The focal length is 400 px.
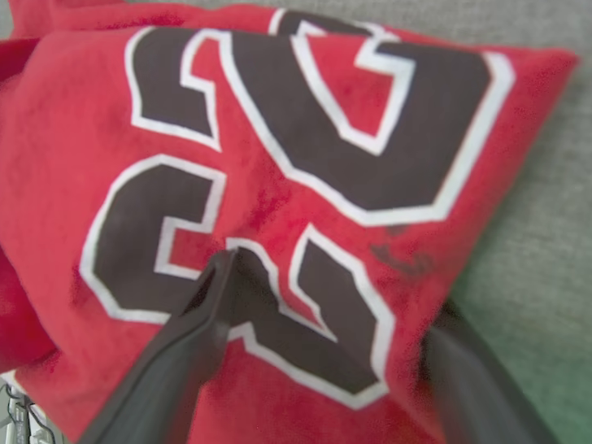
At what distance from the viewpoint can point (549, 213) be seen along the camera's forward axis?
0.068 m

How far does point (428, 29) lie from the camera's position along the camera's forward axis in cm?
8.1

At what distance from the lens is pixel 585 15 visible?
0.205 ft

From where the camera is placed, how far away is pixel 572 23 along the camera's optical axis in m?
0.064

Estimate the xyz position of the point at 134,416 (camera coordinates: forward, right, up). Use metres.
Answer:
(0.062, -0.025, -0.031)

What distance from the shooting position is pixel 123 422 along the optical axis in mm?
61

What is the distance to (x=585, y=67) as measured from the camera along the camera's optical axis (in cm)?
6.3

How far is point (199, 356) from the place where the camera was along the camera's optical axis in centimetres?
7.7

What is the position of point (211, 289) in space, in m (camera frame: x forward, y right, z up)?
(0.088, -0.019, -0.015)

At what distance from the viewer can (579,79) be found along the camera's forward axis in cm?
6.4

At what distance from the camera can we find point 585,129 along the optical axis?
6.4 centimetres

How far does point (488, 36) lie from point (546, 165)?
0.027 metres

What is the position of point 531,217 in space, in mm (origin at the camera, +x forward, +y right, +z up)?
(70, 42, 1)
